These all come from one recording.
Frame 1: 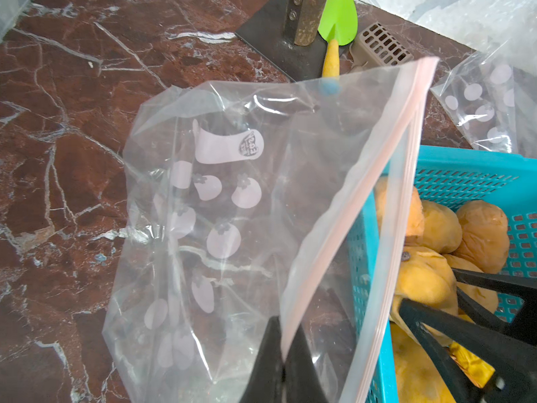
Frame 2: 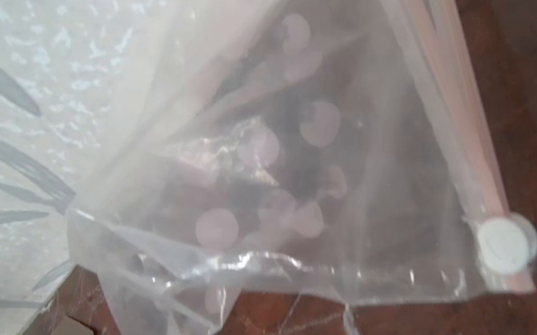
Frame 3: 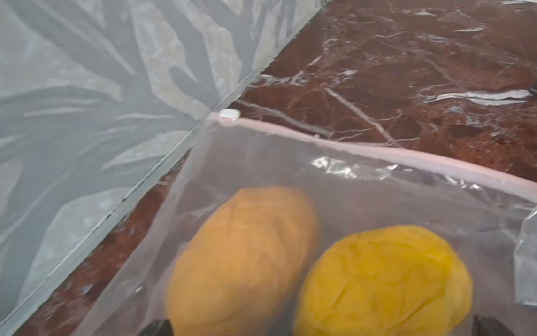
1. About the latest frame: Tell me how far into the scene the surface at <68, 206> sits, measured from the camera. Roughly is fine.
Close to 299 millimetres.
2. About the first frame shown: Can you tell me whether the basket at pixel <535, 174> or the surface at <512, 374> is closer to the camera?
Looks like the surface at <512, 374>.
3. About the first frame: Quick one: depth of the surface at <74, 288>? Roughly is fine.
Roughly 244 millimetres from the viewpoint.
